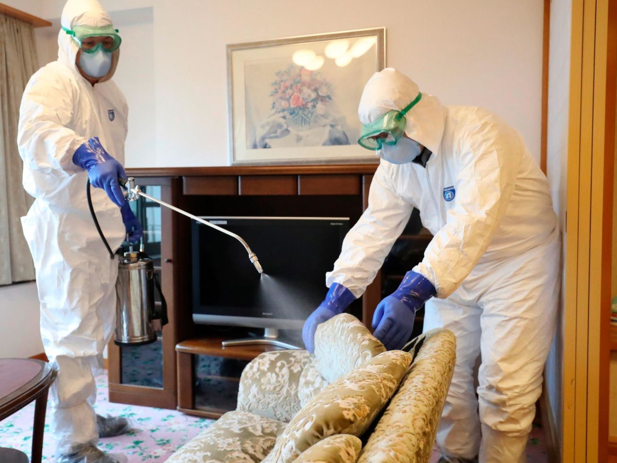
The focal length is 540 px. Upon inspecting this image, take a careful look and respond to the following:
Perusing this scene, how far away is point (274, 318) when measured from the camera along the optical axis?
2.91 m

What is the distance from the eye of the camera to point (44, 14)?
364cm

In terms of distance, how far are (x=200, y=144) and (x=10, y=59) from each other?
1371mm

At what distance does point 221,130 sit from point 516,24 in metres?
1.73

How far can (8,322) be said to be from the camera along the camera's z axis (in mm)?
3461

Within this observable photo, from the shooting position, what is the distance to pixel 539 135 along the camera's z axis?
2.82m

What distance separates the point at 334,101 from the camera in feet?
10.1

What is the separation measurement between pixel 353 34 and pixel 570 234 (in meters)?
1.79

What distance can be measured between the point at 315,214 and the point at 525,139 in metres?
1.23

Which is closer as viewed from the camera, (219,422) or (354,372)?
(354,372)

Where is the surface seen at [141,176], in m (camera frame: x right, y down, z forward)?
(-0.89, -0.30, 2.87)

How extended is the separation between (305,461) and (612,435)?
1.80 meters

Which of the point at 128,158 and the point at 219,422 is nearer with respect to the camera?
the point at 219,422

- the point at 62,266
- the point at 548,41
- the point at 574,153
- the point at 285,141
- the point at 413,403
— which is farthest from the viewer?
the point at 285,141

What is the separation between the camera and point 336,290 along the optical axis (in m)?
2.02

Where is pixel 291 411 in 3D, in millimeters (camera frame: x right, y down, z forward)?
(-60, 638, 1928)

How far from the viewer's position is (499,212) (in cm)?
167

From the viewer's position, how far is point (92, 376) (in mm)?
2260

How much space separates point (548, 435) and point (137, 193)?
2059mm

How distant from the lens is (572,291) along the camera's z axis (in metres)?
1.74

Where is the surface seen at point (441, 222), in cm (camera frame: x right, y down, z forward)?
(49, -3, 204)

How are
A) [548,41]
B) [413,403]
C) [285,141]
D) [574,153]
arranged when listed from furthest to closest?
[285,141] > [548,41] > [574,153] > [413,403]
